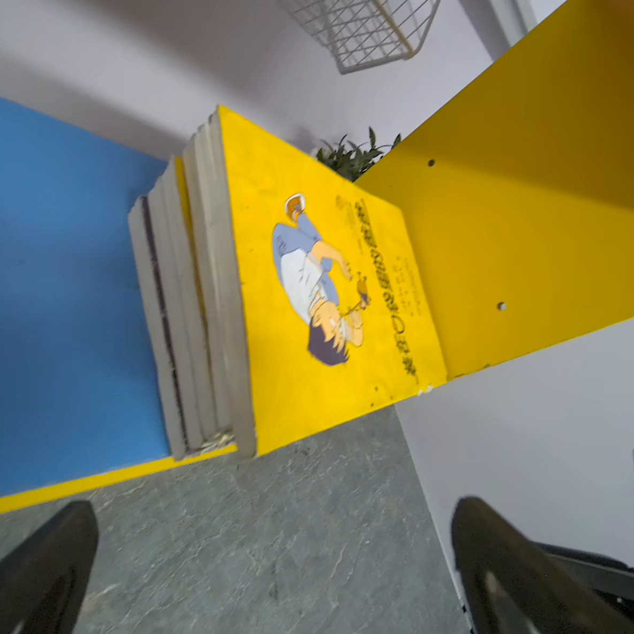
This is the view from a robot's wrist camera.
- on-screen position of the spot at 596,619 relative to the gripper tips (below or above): below
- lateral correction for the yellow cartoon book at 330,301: right
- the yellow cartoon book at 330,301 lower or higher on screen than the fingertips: higher
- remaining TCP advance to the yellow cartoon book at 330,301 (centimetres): 12.5
